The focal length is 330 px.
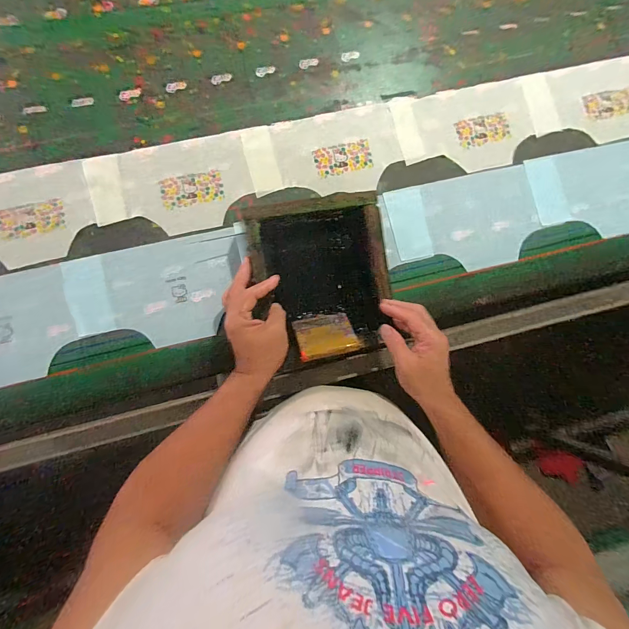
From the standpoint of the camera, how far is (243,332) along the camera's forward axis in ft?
1.46

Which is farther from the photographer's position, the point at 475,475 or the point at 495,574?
the point at 475,475

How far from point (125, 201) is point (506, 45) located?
0.75 metres

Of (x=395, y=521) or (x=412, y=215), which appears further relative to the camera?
(x=412, y=215)

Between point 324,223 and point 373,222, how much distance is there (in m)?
0.08

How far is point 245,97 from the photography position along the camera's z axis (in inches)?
21.98

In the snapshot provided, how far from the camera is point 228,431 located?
1.405 feet

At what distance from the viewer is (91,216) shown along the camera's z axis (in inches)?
20.83

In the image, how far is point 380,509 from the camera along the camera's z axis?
1.067 feet

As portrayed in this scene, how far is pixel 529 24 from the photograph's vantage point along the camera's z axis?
2.063ft

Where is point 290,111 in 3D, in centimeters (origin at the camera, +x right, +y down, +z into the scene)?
(-4.3, -35.1, 56.7)

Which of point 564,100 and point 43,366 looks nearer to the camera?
point 43,366

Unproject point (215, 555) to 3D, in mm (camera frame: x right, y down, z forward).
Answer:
(-79, 191, 270)

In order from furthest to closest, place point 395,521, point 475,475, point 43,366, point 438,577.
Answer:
point 43,366 → point 475,475 → point 395,521 → point 438,577

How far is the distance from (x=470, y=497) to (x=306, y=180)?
1.701ft

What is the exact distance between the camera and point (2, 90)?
20.51 inches

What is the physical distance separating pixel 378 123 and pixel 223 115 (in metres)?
0.27

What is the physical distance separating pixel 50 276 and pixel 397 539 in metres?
0.59

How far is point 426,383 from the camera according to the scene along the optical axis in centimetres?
44.8

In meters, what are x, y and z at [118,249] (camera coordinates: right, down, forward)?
(-0.320, -0.106, 0.534)

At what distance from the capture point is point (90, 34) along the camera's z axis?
54.1 cm

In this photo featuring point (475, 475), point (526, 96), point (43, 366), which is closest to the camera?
point (475, 475)

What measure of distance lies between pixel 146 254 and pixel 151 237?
31 mm
